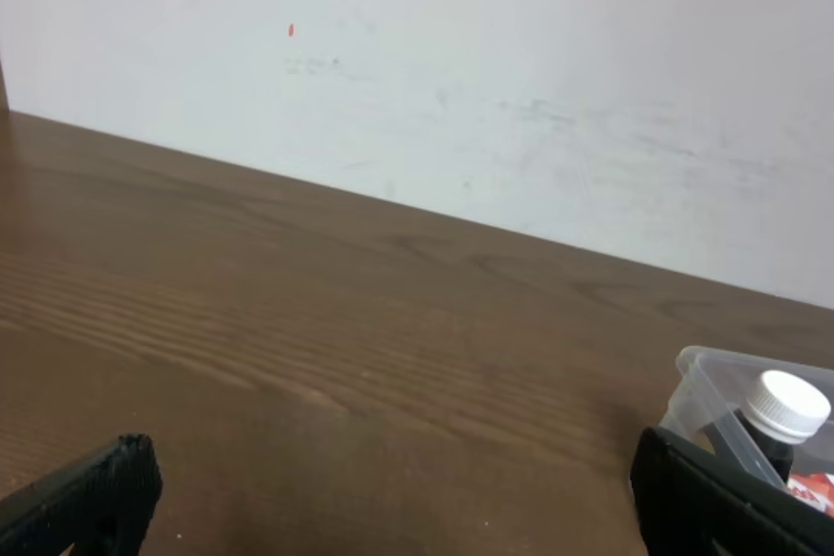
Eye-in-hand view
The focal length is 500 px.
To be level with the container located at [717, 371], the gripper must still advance 6 inches.
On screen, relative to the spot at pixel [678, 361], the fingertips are lower.
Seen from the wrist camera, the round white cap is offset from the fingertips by 7 inches right.
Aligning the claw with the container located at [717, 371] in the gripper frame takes 7 inches right and 4 inches down.
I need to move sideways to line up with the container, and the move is 7 inches right.
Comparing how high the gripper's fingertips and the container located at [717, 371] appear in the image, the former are lower.
